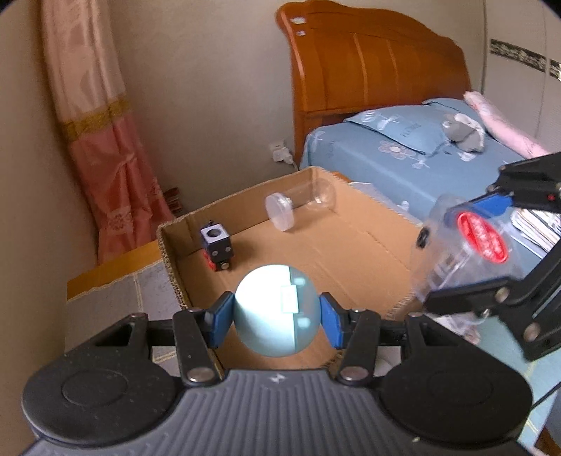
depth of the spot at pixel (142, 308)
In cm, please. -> 29.1 centimeters
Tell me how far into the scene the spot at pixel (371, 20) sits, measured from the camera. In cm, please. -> 94.7 centimeters
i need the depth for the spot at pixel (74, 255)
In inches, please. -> 19.6 inches
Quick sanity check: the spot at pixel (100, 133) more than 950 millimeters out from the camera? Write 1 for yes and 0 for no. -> 0
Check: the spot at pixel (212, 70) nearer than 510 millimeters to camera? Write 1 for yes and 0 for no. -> 0
